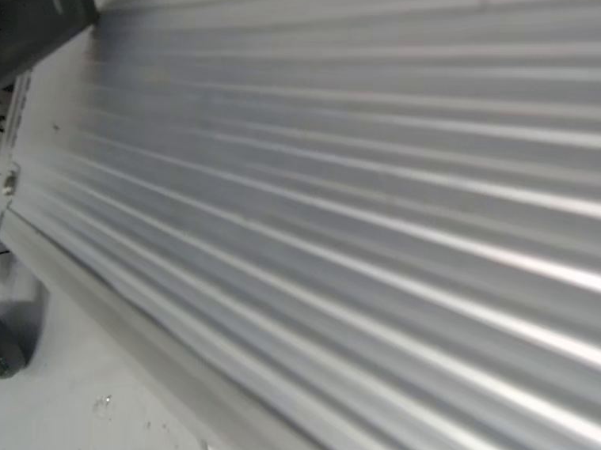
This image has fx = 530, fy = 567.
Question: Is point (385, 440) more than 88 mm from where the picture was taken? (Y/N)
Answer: N.

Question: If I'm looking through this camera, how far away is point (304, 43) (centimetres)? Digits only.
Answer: 6.4

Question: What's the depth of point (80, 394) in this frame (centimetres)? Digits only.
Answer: 23.7

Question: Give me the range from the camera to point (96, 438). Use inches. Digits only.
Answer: 8.7

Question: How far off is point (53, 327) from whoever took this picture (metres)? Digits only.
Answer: 0.269

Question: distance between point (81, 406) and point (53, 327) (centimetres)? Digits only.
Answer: 5.2

